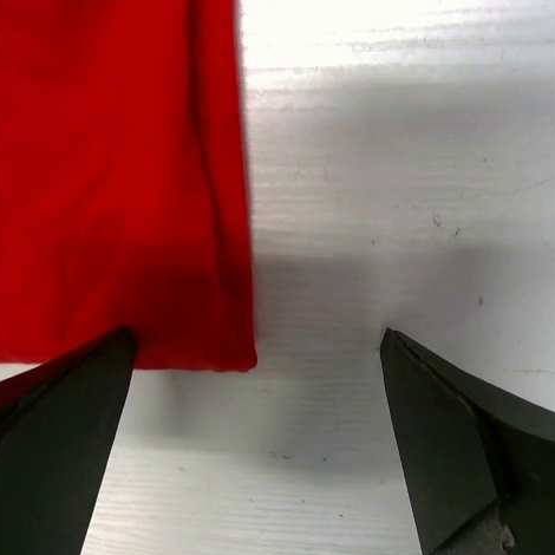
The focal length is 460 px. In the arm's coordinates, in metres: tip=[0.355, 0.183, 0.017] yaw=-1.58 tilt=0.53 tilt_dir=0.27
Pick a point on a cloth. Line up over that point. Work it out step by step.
Cloth: pixel (72, 194)
Spot straight below the gripper: (260, 333)
Error right in the picture ≈ -0.057 m
Error up in the picture ≈ 0.045 m
Picture right, in the arm's axes = (cos(yaw), sin(yaw)) = (cos(-1.58), sin(-1.58)) = (-0.009, -1.000)
Picture up, in the arm's axes = (-sin(yaw), cos(yaw)) = (1.000, -0.009)
Move = error right · picture right + error up · picture up = -0.057 · (-0.009, -1.000) + 0.045 · (1.000, -0.009) = (0.046, 0.057) m
Goal = tip + move = (0.355, 0.183) + (0.046, 0.057) = (0.401, 0.240) m
Length of the move = √(0.046² + 0.057²) = 0.073 m
Lined up already (within 0.02 m)? 0.073 ≥ 0.02, so no
